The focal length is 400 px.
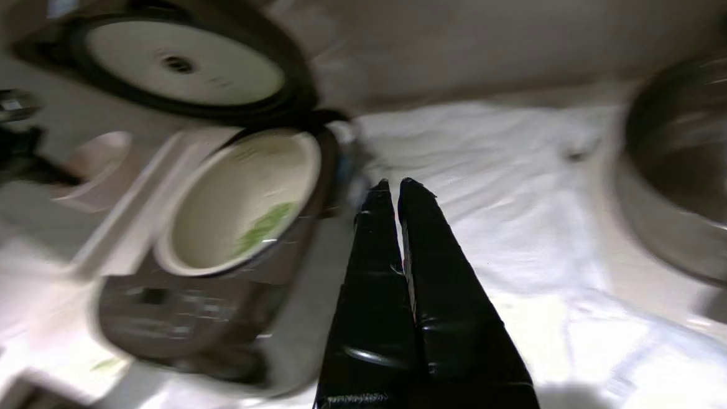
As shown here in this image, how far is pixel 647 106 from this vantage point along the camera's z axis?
1.404 feet

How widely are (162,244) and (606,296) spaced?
0.494m

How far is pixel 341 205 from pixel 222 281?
16.1cm

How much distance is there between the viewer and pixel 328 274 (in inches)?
18.29

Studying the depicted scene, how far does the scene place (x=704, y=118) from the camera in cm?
42.6

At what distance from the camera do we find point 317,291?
0.445 m

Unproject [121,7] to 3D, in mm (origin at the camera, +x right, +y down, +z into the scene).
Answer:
(-236, -191, 398)

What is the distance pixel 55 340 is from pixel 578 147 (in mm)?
918

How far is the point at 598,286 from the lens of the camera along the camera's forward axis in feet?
1.341

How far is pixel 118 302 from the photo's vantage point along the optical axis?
0.398 meters

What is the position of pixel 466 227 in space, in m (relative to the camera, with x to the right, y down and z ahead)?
(0.134, 0.030, 0.520)

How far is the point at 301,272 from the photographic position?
41.3 centimetres

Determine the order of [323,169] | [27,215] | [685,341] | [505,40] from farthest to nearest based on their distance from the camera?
[27,215] → [505,40] → [323,169] → [685,341]

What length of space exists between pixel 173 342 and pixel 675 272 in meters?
0.474

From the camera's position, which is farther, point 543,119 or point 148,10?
point 543,119

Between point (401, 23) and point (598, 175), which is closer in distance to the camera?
point (598, 175)

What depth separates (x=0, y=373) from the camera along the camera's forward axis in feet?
2.423
